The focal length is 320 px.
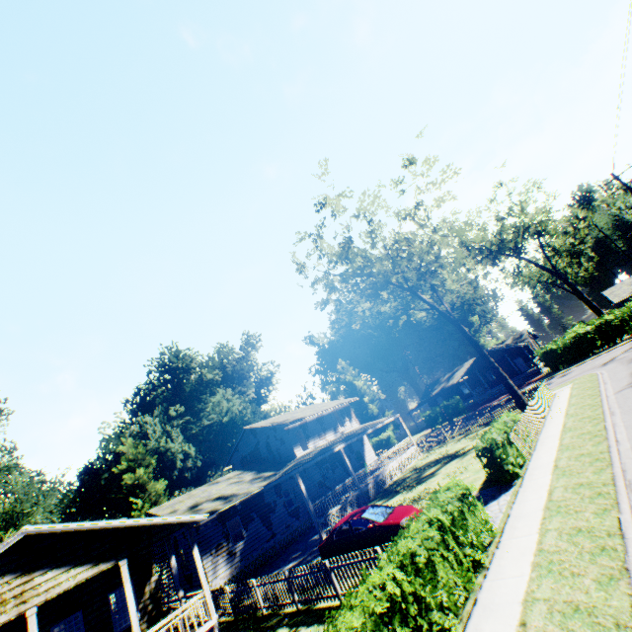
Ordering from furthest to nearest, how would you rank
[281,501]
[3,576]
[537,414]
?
[281,501] → [537,414] → [3,576]

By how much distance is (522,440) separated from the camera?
15.1 meters

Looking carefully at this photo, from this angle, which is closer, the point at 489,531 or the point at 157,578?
the point at 489,531

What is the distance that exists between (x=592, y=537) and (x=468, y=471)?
11320 millimetres

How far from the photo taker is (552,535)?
8.00 meters

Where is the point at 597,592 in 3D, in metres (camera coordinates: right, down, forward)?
(5.10, 5.01, 5.72)

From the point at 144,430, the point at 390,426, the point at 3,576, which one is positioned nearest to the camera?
the point at 3,576

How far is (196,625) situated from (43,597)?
522cm

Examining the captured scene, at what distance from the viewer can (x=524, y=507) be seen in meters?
10.2

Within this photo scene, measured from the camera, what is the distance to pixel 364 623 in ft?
18.4

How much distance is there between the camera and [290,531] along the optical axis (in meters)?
23.8

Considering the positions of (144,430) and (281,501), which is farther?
(144,430)

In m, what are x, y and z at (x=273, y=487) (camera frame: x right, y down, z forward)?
(-3.38, 13.46, 24.83)

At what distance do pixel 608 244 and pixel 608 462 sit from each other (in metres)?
81.6

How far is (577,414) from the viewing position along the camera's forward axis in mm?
16844

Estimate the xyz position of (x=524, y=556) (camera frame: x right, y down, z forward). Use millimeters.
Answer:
(5158, 5939, 7805)

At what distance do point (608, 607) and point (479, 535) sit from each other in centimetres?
371

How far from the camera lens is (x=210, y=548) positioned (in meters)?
19.9

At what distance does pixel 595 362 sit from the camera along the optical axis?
29.7m

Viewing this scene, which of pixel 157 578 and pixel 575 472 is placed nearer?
pixel 575 472

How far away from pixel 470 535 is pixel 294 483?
2006cm

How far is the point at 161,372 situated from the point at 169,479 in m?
15.4

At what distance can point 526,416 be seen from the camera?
17.8 m
